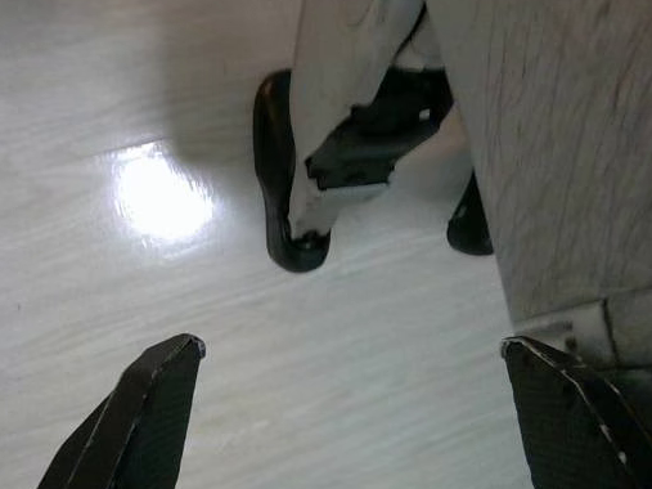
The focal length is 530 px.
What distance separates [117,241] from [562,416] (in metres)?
0.47

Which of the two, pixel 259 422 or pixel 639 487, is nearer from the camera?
pixel 639 487

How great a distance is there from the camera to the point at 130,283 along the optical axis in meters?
0.51

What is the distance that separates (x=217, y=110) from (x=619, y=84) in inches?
17.55

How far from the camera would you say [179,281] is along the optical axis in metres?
0.52

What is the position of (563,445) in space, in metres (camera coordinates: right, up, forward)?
(0.039, -0.033, 0.086)

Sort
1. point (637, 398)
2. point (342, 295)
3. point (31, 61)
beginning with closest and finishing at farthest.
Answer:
point (637, 398) < point (31, 61) < point (342, 295)

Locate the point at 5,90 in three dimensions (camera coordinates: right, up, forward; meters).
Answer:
(-0.265, 0.127, 0.427)

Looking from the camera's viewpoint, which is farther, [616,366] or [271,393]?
[271,393]

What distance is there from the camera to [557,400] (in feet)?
0.29

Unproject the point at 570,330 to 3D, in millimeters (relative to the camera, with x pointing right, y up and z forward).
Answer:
(49, -17, 104)

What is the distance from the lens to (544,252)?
4.22 inches

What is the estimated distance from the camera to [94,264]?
1.608 ft

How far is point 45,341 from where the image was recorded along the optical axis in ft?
1.62

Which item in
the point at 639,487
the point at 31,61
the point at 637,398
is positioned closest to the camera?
the point at 639,487

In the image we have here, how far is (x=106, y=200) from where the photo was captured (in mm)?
478

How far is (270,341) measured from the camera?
0.56m

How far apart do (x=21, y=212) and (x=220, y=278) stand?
19.0 cm

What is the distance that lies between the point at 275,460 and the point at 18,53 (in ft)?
1.59

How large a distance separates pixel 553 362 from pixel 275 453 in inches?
22.16

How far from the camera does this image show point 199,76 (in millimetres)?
480

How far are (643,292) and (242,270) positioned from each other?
46.8cm

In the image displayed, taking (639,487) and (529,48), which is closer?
(639,487)
